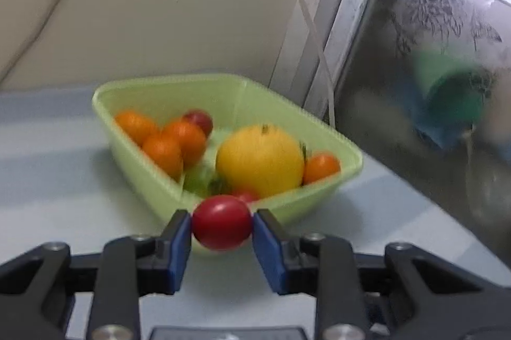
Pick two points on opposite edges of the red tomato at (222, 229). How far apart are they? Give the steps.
Real span ≈ 2.1 cm
Endpoints: (222, 195), (222, 250)
Span in pixels = 250 − 195 = 55 px
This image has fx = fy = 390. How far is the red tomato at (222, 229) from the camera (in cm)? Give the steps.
Distance = focal length × real span / span in pixels = 390 × 2.1 / 55 = 14.9 cm
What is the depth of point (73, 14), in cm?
38.9
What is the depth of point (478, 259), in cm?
29.9
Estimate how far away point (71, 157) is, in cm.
30.1
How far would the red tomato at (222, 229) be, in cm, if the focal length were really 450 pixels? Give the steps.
Distance = focal length × real span / span in pixels = 450 × 2.1 / 55 = 17.2 cm
